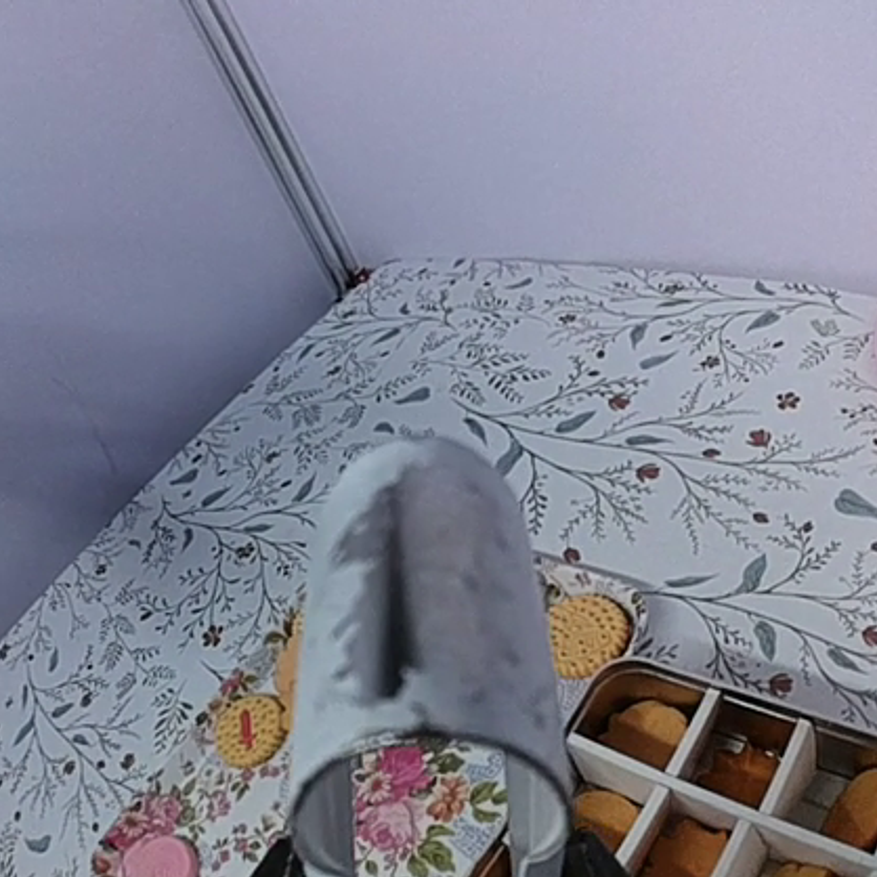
> After spinning the image half a turn, is the round golden cookie at (x=248, y=729) on the left-hand side?
No
> If a vertical line through the gripper splits the frame and I delete the piece lacking the round golden cookie at (x=248, y=729), is it the right or left piece that gets deleted?
Right
